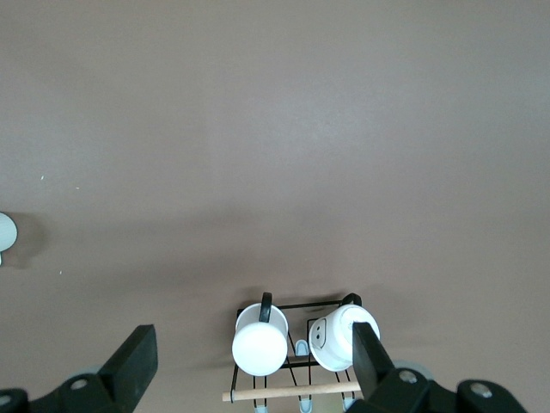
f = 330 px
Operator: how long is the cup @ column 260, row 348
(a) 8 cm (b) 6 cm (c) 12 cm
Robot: c
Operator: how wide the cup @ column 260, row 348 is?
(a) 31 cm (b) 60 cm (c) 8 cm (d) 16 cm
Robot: c
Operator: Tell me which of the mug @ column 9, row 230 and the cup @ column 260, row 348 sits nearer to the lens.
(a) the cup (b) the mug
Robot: a
